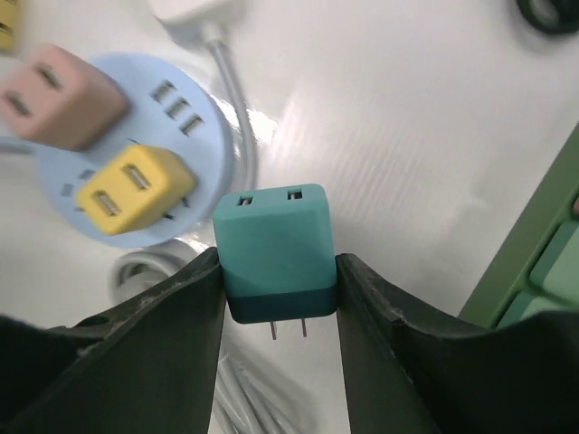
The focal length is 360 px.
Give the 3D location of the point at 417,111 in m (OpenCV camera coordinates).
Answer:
(0.081, -0.064, 0.220)

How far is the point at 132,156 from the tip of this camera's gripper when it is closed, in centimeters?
7.7

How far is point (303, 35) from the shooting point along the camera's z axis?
0.710ft

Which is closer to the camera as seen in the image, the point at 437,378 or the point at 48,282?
the point at 437,378

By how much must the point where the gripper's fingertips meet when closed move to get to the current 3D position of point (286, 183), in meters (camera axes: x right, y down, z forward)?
(0.002, -0.038, 0.075)

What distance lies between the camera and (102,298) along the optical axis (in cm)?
23.1

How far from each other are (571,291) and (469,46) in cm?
15.1

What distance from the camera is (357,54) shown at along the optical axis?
21.7 centimetres

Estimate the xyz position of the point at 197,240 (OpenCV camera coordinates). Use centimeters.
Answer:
(-5.7, 1.6, 22.6)

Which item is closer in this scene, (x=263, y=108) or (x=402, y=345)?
(x=402, y=345)

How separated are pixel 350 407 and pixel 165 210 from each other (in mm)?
121

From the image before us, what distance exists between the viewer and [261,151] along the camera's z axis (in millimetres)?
223

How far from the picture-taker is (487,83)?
21.9 cm

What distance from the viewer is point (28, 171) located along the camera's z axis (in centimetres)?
22.4

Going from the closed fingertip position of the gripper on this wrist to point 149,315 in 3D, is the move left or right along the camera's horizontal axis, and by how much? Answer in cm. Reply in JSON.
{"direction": "left", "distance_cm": 2.8}

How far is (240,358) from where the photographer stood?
0.234 m

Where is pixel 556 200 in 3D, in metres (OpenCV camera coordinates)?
(0.156, -0.008, 0.203)

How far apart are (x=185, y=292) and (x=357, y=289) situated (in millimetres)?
48

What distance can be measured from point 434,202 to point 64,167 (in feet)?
0.722

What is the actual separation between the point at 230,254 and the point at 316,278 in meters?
0.030

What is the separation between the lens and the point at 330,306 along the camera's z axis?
4.96 inches

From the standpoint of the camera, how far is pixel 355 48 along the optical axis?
217 millimetres

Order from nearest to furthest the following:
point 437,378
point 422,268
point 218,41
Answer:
1. point 437,378
2. point 218,41
3. point 422,268

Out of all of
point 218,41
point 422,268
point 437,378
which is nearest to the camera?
point 437,378

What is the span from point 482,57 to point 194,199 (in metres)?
0.195

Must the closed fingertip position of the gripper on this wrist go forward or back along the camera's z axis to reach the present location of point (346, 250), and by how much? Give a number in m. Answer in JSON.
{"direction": "forward", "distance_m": 0.078}
